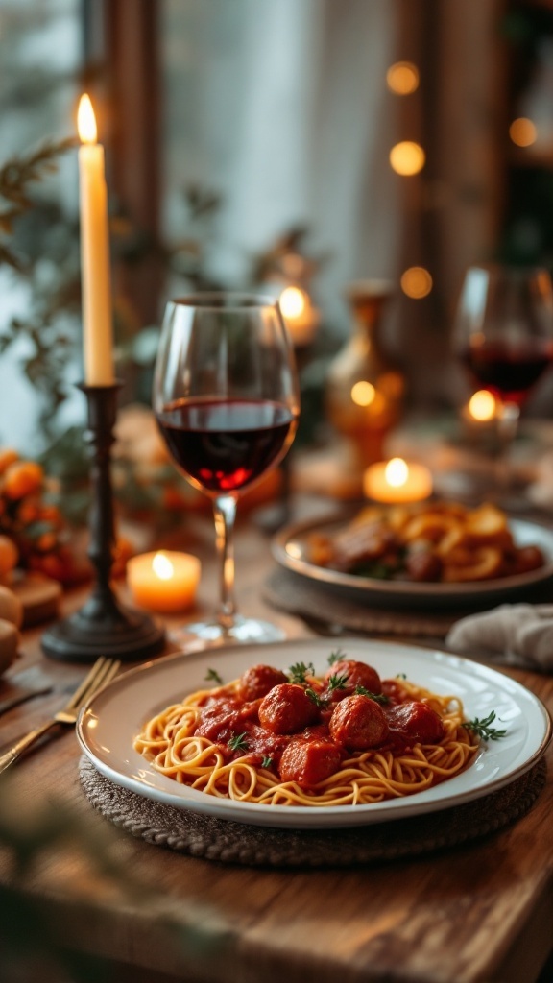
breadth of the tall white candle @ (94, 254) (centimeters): 2
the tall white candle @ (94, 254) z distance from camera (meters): 1.17
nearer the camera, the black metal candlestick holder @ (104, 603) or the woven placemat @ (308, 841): woven placemat
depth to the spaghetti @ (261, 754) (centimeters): 95
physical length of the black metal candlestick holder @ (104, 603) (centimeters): 18
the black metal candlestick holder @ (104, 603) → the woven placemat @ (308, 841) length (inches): 13
